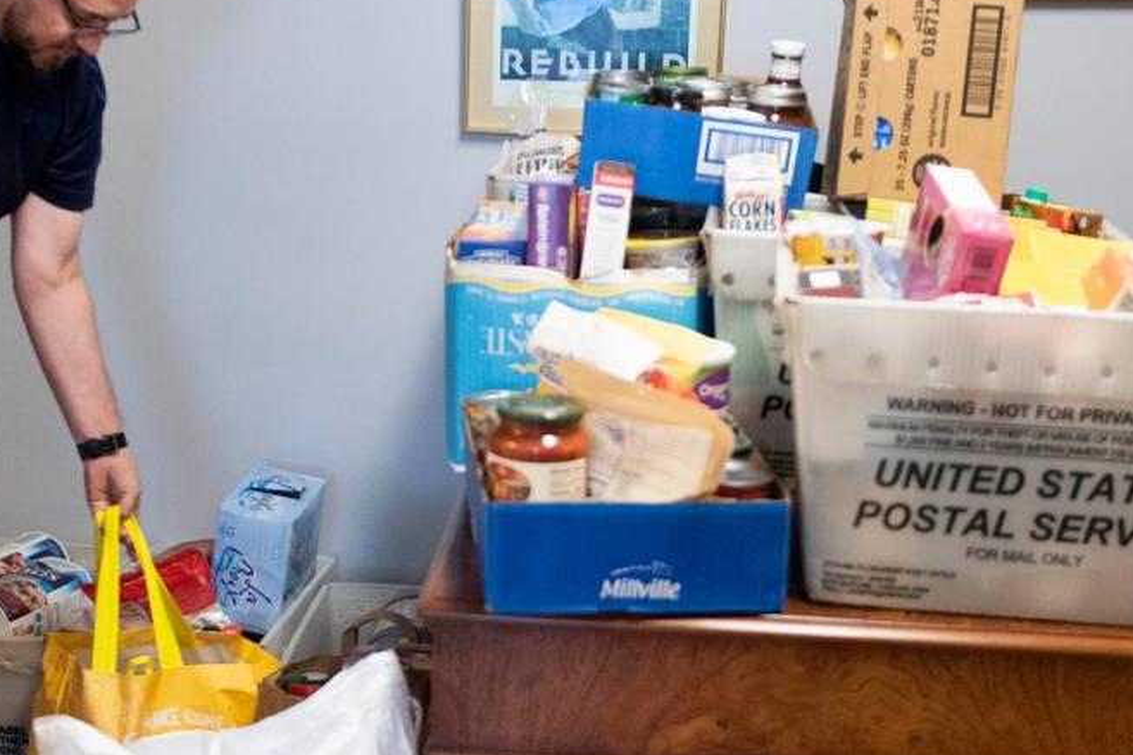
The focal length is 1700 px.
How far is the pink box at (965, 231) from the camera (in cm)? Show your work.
Edges: (942, 162), (942, 298)
Real span ≈ 11.1 cm
Apparent span = 298 − 162 = 136 px
Distance from the camera = focal length × real span ÷ apparent span = 1700 × 11.1 ÷ 136 = 138.8 cm
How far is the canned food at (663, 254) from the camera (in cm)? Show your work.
Edges: (624, 254), (702, 254)
Real span ≈ 7.9 cm
Apparent span = 702 − 624 = 78 px
Distance from the camera = focal length × real span ÷ apparent span = 1700 × 7.9 ÷ 78 = 172.2 cm
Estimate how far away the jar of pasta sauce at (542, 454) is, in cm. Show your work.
Edges: (536, 392), (536, 503)
Real span ≈ 8.8 cm
Apparent span = 503 − 392 = 111 px
Distance from the camera = focal length × real span ÷ apparent span = 1700 × 8.8 ÷ 111 = 134.8 cm
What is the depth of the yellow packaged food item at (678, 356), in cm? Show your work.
Edges: (600, 309), (732, 363)
Real span ≈ 12.6 cm
Apparent span = √((732 − 600)² + (363 − 309)²) = 143 px
Distance from the camera = focal length × real span ÷ apparent span = 1700 × 12.6 ÷ 143 = 149.8 cm
